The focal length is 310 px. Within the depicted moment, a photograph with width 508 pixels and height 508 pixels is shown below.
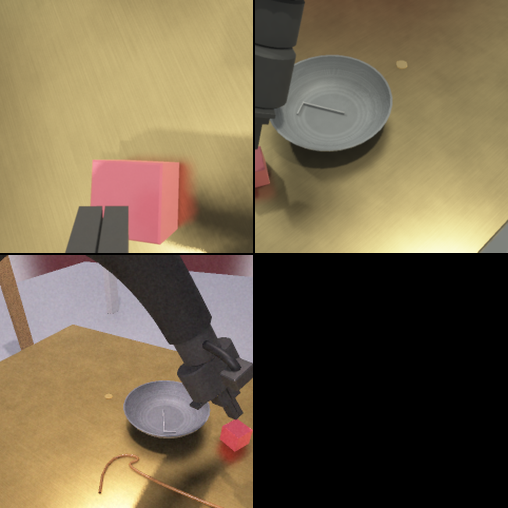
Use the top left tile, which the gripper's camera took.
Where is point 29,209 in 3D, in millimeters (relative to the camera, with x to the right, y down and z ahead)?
(-70, 60, 224)

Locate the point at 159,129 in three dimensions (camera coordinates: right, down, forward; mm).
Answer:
(20, 2, 193)

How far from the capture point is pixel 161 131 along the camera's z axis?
192 millimetres

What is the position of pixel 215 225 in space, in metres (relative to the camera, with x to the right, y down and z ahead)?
(0.050, 0.056, 0.175)

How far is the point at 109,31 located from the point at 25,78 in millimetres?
75

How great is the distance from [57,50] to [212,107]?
0.394 feet

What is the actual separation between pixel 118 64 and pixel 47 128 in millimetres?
69

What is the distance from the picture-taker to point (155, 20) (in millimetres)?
201

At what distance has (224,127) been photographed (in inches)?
7.01

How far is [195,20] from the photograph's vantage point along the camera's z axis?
191 millimetres

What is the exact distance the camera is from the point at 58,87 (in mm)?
224

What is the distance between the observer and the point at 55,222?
214 millimetres

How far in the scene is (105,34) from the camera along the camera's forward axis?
0.702 feet

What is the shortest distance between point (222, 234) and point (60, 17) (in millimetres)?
184

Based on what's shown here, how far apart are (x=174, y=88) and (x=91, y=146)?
0.222ft

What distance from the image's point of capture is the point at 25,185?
0.23 m

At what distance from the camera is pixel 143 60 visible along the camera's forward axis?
201 millimetres
